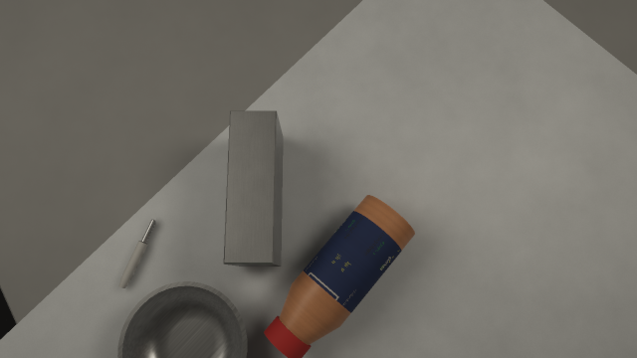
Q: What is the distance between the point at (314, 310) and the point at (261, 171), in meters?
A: 0.093
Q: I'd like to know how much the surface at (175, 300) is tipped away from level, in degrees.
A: 48
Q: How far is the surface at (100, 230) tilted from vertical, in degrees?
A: 90
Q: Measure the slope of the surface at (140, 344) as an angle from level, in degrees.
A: 51
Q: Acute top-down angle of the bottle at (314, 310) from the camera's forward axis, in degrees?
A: 41
